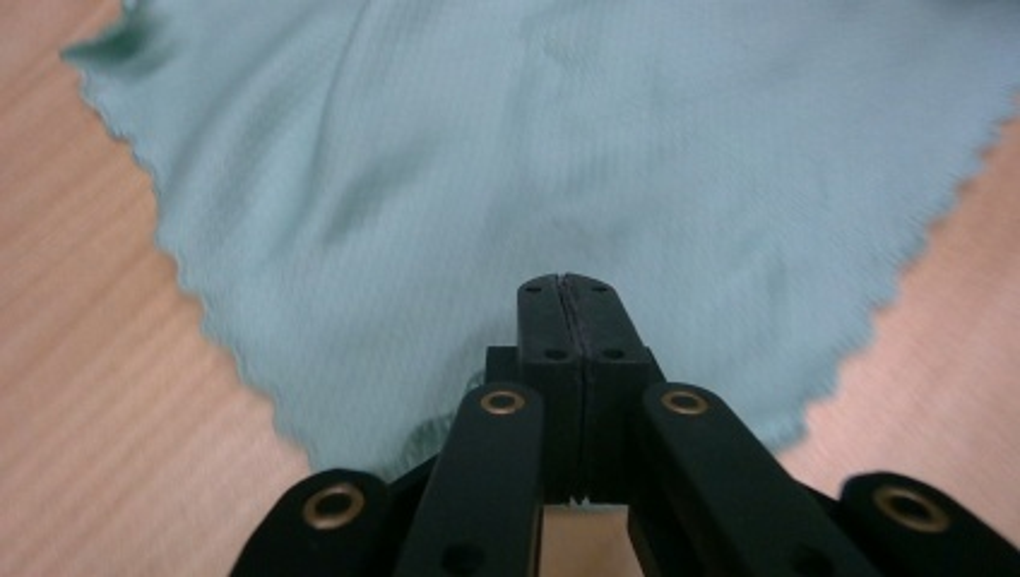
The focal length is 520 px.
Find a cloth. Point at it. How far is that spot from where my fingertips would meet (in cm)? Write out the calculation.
Where the fingertips would meet: pixel (554, 323), depth ≈ 11.4 cm
Cloth: pixel (542, 145), depth ≈ 14.3 cm
Ahead = object depth − fingertip depth = 14.3 − 11.4 = 2.9 cm
Right of the fingertips ≈ -0.1 cm
Down from the fingertips ≈ -4.7 cm
Total distance = √(ahead² + right² + down²) = √(2.9² + (-0.1)² + (-4.7)²) = 5.5 cm
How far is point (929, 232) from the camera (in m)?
0.127
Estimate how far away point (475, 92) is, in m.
0.152
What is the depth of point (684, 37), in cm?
15.4
